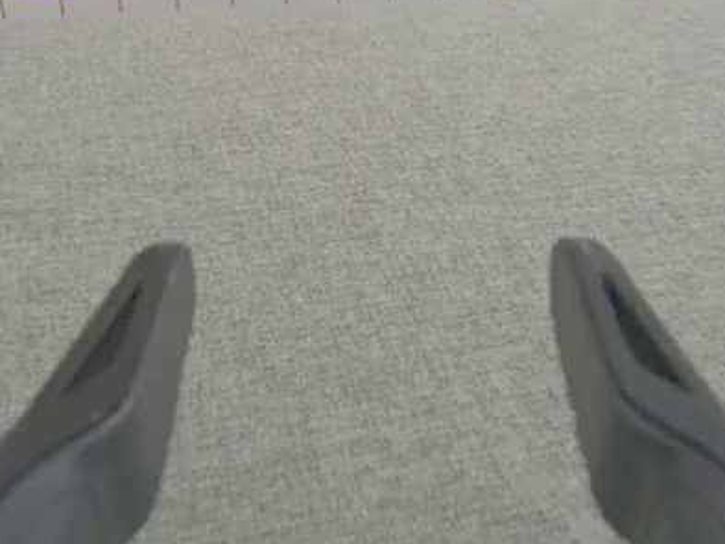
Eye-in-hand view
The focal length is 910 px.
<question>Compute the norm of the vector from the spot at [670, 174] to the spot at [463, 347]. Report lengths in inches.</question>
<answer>3.4in</answer>
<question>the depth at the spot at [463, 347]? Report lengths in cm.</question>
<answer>17.3cm</answer>
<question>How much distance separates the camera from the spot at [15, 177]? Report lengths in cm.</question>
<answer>20.1cm</answer>
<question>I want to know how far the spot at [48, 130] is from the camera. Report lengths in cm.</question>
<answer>21.6cm</answer>
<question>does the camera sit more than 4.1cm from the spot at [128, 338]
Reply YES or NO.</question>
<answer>YES</answer>
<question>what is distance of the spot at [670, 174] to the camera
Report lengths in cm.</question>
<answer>22.4cm</answer>
